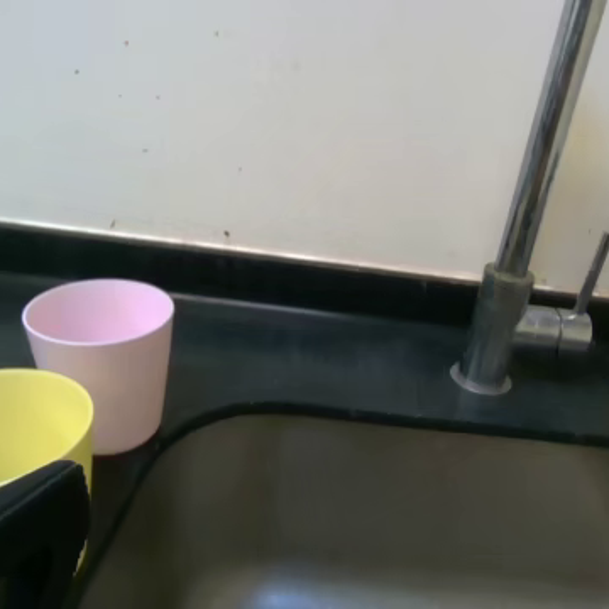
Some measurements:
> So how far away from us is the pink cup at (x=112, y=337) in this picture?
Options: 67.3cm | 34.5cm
34.5cm
